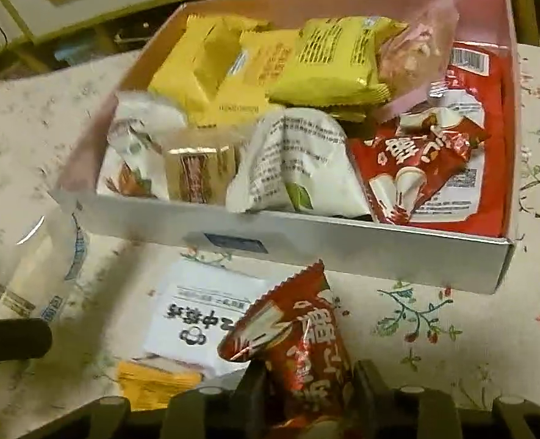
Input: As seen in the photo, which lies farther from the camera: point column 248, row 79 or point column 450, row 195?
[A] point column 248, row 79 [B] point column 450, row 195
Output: [A] point column 248, row 79
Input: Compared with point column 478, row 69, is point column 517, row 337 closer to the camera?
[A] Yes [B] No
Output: [A] Yes
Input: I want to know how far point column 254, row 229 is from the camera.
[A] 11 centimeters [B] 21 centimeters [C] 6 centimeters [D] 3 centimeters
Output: [B] 21 centimeters
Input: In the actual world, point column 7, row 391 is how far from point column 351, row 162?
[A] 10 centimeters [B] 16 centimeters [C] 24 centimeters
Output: [C] 24 centimeters
